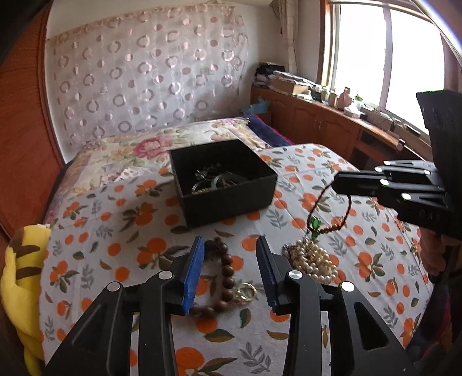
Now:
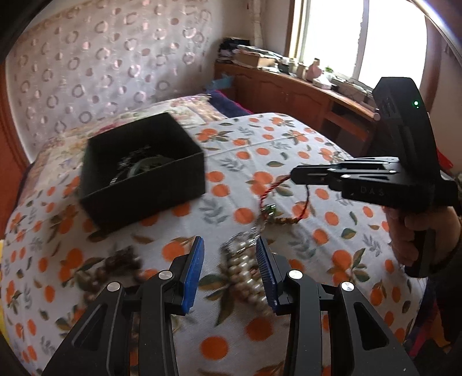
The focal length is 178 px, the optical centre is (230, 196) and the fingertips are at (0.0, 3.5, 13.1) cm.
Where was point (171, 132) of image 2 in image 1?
[242, 155]
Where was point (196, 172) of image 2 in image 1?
[270, 189]
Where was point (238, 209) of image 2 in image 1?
[294, 218]
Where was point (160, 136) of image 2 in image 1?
[230, 157]
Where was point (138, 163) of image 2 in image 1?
[218, 177]
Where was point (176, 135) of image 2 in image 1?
[247, 158]
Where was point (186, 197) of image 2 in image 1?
[258, 207]
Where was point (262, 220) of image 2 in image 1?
[310, 227]
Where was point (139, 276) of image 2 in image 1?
[226, 259]
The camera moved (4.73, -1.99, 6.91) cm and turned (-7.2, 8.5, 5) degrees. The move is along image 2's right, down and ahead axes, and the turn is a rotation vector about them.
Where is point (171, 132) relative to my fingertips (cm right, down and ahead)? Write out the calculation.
Same point in image 1: (242, 155)
Lens distortion: too large to triangulate
Depth ~ 22.2 cm
Right of the camera ~ -8.0 cm
Down from the camera ~ -8.8 cm
From the fingertips = (right, down, depth) - fingertips = (-8.0, -8.8, 22.2) - (0.0, 3.5, 13.1) = (-8.0, -12.3, 9.1) cm
Would closing now pinch that exact spot? no
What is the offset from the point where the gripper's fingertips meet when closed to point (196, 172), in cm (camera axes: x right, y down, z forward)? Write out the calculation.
Same point in image 1: (270, 189)
Lens distortion: small
Without the rotation = (270, 189) rotated by (7.2, -8.5, -5) degrees = (242, 164)
Shift in x = 242 - 196 = 46 px
Pixels from centre = 242 - 230 = 12 px
Depth = (focal length * move right - pixels from centre * move ahead) / shift = (178 * 4.73 - 12 * 6.91) / 46 = (841.94 - 82.92) / 46 = 759.02 / 46 = 16.5 cm
Right of the camera ~ -3.3 cm
Down from the camera ~ -2.3 cm
From the fingertips = (right, down, depth) - fingertips = (-3.3, -2.3, 16.5) - (0.0, 3.5, 13.1) = (-3.3, -5.8, 3.4) cm
Would closing now pinch that exact spot? no
